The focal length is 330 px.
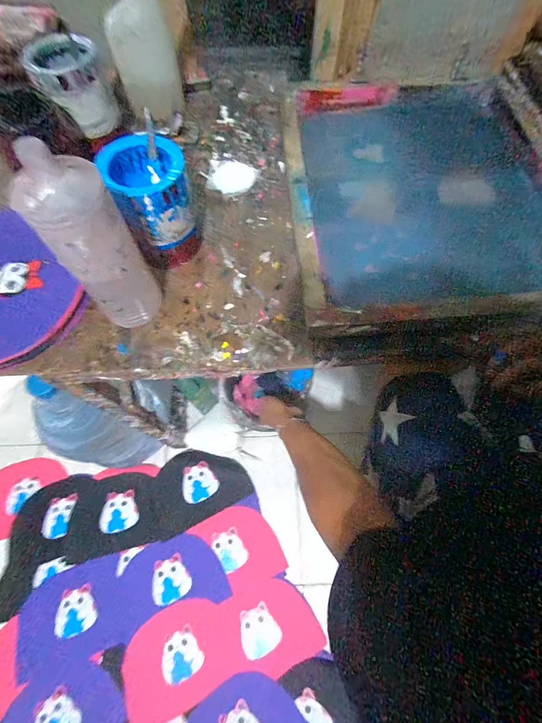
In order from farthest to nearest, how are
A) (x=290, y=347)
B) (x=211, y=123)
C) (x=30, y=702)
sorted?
1. (x=30, y=702)
2. (x=211, y=123)
3. (x=290, y=347)

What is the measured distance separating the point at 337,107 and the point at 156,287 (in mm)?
541

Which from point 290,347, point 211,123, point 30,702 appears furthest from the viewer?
point 30,702

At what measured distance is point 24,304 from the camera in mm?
471

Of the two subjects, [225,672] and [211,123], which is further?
[225,672]

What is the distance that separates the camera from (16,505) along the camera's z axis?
3.091ft

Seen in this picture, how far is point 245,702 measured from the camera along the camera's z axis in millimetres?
793

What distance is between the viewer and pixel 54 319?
46.4cm

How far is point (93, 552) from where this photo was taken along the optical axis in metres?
0.899

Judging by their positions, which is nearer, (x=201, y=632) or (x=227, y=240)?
(x=227, y=240)

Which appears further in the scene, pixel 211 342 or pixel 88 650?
pixel 88 650

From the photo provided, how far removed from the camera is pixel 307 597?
852 mm

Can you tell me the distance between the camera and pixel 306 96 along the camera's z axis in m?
0.648

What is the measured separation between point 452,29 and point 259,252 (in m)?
0.633

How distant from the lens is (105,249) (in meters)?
0.351

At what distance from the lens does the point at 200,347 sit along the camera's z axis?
0.464 metres

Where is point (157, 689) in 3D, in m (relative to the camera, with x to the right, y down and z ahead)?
(-0.270, 0.779, 0.779)

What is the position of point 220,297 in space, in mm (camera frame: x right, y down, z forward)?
(-77, -98, 497)

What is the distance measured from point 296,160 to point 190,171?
193 millimetres

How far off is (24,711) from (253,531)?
633 mm

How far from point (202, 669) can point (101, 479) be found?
55.6 cm

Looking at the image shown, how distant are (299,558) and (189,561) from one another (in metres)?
0.299

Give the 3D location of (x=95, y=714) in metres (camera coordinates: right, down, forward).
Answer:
(-0.416, 0.837, 0.778)
